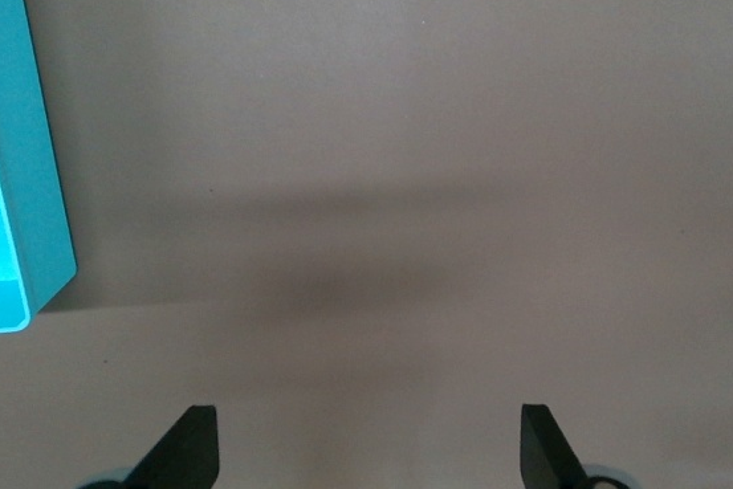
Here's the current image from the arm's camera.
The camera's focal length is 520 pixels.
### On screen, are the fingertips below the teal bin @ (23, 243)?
Yes.

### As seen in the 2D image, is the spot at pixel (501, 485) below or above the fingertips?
Below.

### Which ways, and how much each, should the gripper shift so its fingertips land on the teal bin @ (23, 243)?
Left: 12.2 in, up: 0.7 in, forward: 10.5 in.

